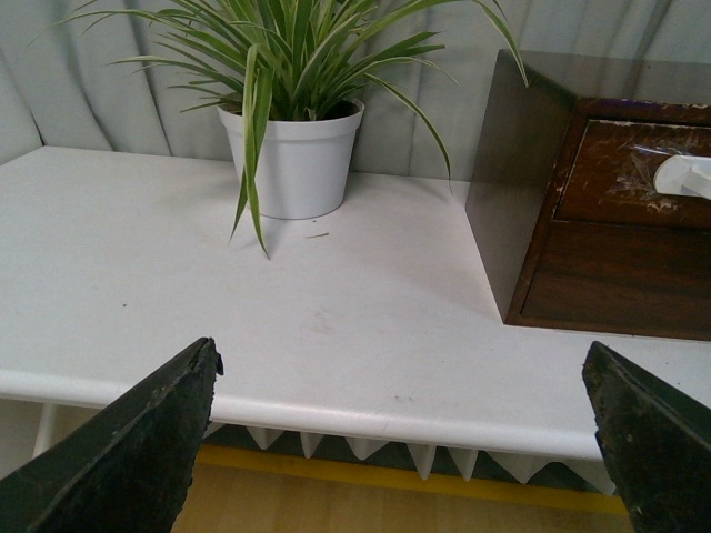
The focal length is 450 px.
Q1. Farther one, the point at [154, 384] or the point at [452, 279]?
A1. the point at [452, 279]

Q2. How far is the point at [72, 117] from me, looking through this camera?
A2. about 692mm

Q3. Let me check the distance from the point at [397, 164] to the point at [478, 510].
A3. about 775mm

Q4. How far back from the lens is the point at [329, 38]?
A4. about 442mm

